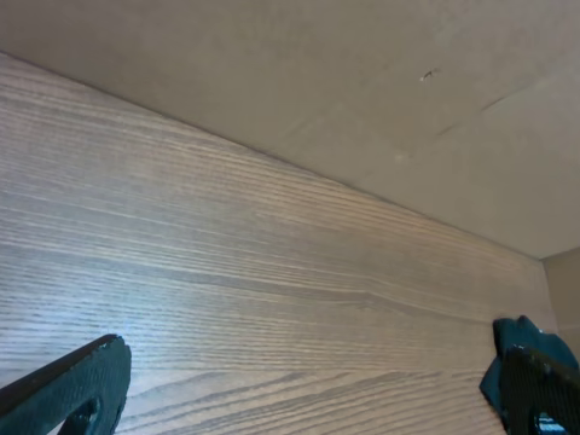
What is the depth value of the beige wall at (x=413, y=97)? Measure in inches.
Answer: Its depth is about 15.8 inches.
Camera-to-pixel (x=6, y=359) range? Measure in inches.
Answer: That's 11.5 inches.
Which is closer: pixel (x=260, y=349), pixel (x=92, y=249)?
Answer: Pixel (x=92, y=249) sits closer.
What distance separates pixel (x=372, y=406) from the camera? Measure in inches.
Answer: It's about 18.8 inches away.
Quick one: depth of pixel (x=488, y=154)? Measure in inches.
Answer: I'd estimate 19.6 inches.
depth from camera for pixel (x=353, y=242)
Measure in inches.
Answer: Depth: 21.5 inches.
